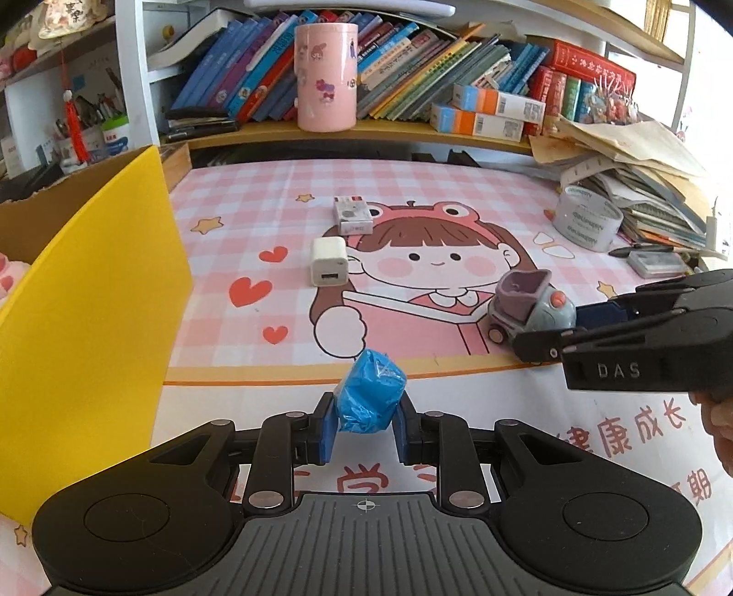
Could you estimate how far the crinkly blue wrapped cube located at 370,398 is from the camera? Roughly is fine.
12 cm.
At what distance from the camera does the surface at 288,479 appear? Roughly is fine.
7 cm.
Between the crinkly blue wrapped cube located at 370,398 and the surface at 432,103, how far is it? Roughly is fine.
50 cm.
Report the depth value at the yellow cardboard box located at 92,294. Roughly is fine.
11 cm.
